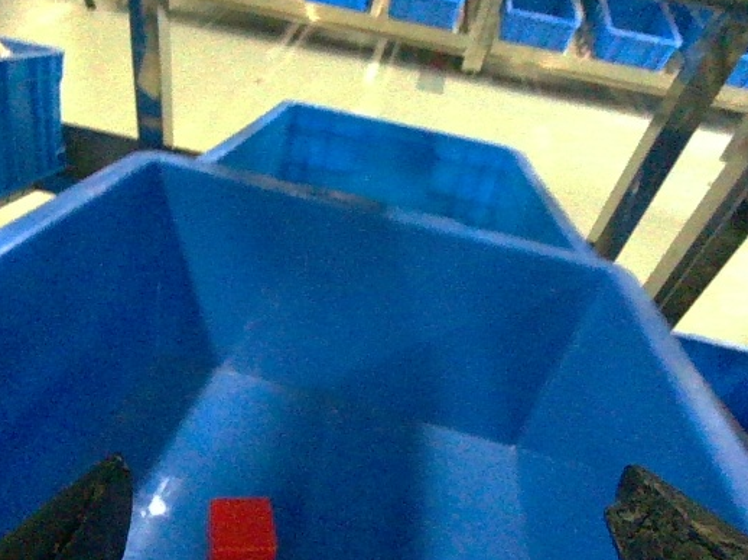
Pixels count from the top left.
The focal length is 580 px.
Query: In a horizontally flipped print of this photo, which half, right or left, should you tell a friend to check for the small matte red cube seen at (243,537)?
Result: right
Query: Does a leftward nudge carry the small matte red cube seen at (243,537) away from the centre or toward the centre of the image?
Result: away from the centre
